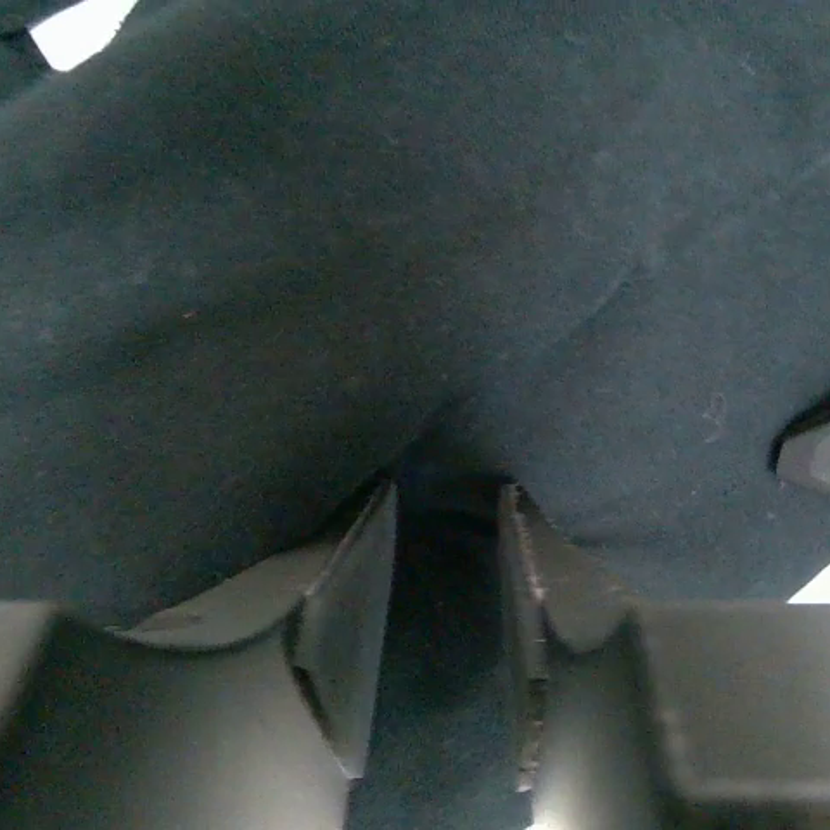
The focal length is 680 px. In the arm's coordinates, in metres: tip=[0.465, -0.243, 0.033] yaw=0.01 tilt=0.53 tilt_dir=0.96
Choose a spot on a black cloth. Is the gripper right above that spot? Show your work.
Black cloth: at (448, 521)
Where the gripper would land: (443, 497)
Offset right in the image ≈ 0.001 m
Offset up in the image ≈ -0.005 m
Image right, in the arm's axes = (cos(yaw), sin(yaw)) = (cos(0.01), sin(0.01)) = (1.000, 0.010)
Image up, in the arm's axes = (-sin(yaw), cos(yaw)) = (-0.010, 1.000)
Move = offset right × image right + offset up × image up = 0.001 × (1.000, 0.010) + (-0.005) × (-0.010, 1.000) = (0.001, -0.005) m
Goal = tip + move = (0.465, -0.243) + (0.001, -0.005) = (0.466, -0.248) m
Distance to move = √(0.001² + (-0.005)²) = 0.005 m
Lined up (within 0.02 m)? 0.005 < 0.02, so yes
